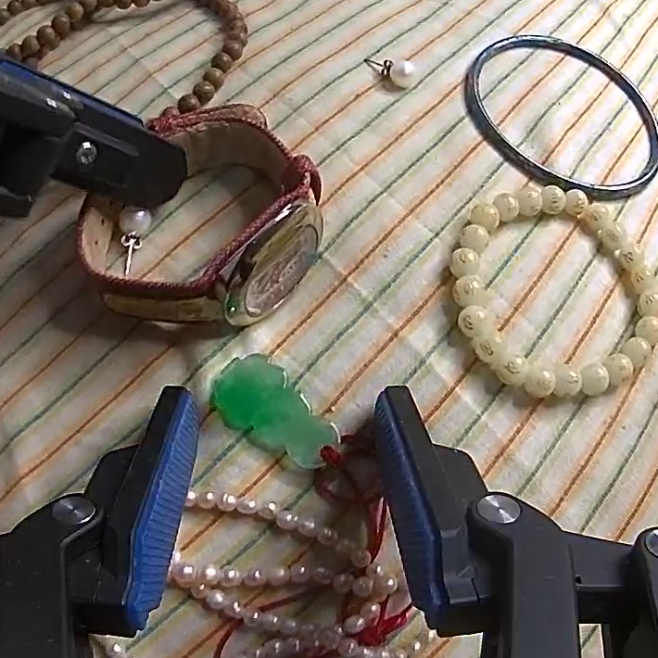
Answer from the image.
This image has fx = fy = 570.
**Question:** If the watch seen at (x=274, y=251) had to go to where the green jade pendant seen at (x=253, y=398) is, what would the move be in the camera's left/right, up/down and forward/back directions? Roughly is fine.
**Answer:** Left 0.00 m; down 0.03 m; back 0.00 m

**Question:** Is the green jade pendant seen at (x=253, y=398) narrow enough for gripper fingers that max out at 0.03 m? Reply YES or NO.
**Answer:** YES

